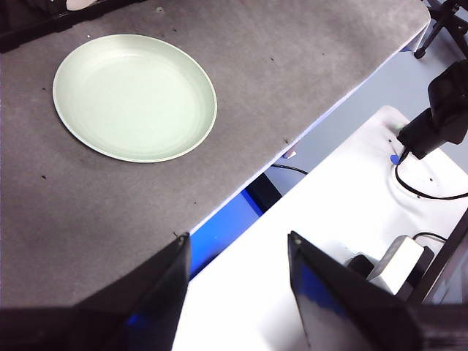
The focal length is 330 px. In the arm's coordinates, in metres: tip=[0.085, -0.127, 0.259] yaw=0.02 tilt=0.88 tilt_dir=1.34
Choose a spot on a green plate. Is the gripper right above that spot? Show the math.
Green plate: pixel (135, 97)
Going straight down, the gripper lands at: (169, 312)
Offset right in the picture ≈ -0.071 m
Offset up in the picture ≈ 0.263 m
Picture right, in the arm's axes = (cos(yaw), sin(yaw)) = (cos(0.02), sin(0.02)) = (1.000, 0.020)
Picture up, in the arm's axes = (-sin(yaw), cos(yaw)) = (-0.020, 1.000)
Move = offset right · picture right + offset up · picture up = -0.071 · (1.000, 0.020) + 0.263 · (-0.020, 1.000) = (-0.076, 0.262) m
New position = tip + move = (0.085, -0.127) + (-0.076, 0.262) = (0.009, 0.135) m
Distance to move = √((-0.076)² + 0.262²) = 0.273 m
Lined up (within 0.02 m)? 0.273 ≥ 0.02, so no
